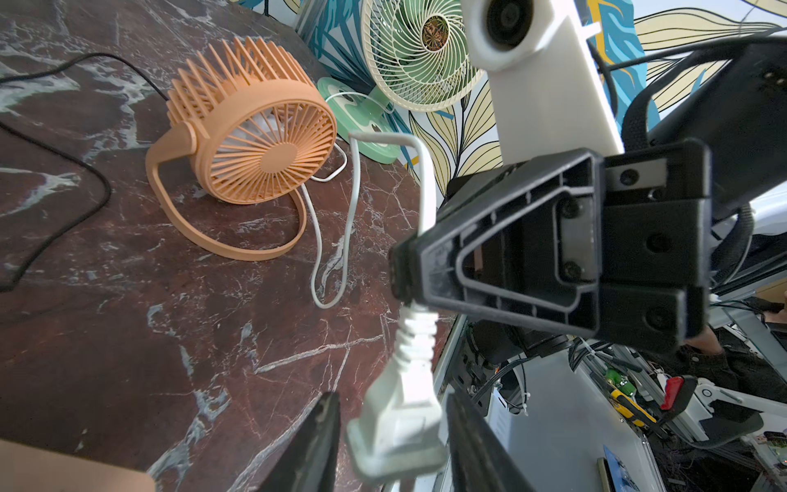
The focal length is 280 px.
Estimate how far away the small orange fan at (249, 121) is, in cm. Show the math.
Physical span: about 17.3 cm
Endpoints: (206, 249), (275, 45)
Apparent span = sqrt((275 - 206)^2 + (249 - 45)^2) = 215 px
Depth = focal length * physical span / apparent span = 280 * 17.3 / 215 = 22.5 cm
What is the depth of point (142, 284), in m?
0.204
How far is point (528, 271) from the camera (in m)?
0.110
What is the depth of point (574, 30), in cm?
10.4
